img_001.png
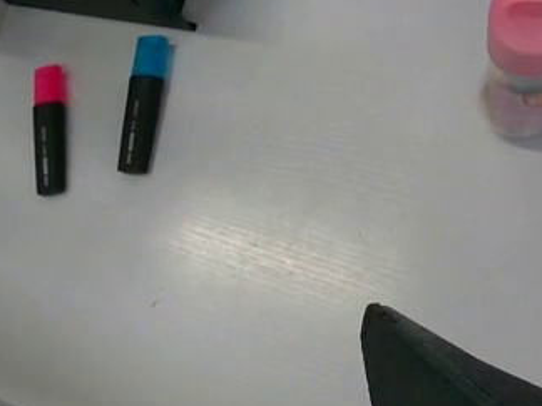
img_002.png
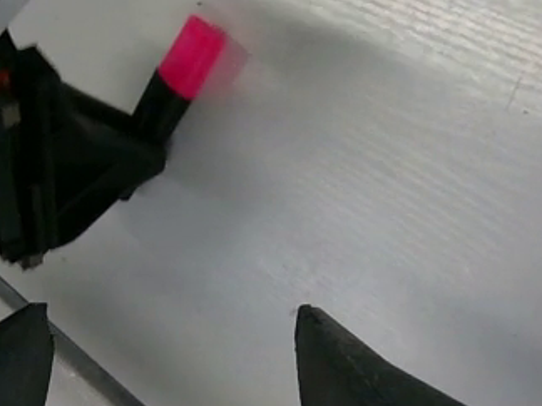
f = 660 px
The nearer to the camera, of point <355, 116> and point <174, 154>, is point <355, 116>.
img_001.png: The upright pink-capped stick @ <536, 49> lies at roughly 30.1 cm from the camera.
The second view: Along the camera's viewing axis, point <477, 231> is 28.0 cm out.
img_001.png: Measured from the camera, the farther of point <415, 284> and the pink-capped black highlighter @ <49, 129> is the pink-capped black highlighter @ <49, 129>.
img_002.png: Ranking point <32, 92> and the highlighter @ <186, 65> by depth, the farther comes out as the highlighter @ <186, 65>.
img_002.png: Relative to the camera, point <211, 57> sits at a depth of 32.3 cm.
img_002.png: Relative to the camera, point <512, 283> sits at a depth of 27.6 cm.
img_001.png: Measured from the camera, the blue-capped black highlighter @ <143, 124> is 47.7 cm away.
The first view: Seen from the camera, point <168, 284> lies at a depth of 45.5 cm.
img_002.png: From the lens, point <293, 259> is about 32.3 cm away.
